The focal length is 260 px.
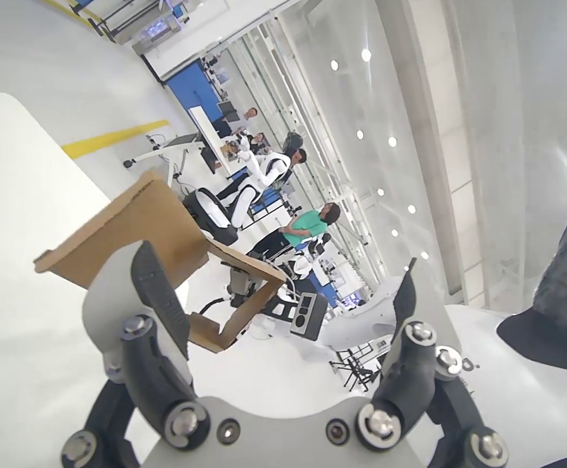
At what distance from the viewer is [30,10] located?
206.4 cm

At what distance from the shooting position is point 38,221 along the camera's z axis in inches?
16.34

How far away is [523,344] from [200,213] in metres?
2.597

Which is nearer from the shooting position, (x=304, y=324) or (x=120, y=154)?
(x=304, y=324)

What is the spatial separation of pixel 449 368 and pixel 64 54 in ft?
11.248

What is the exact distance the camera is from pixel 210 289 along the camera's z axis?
2356mm

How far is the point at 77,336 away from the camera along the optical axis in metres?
0.364

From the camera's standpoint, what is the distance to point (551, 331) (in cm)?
34.2

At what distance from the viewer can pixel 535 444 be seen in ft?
0.828

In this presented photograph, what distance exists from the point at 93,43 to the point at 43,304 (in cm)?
410.2

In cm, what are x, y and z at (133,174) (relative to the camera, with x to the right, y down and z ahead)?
(-129.6, -51.4, 223.6)

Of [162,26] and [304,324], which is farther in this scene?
[162,26]

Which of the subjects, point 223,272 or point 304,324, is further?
point 223,272

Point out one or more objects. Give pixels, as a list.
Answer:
- carton (148, 228)

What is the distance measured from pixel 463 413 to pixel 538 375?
15.51 inches

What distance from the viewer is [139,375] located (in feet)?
0.209

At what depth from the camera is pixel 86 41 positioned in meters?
2.903

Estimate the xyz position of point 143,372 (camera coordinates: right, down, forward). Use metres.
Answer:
(-0.036, 0.036, 0.064)
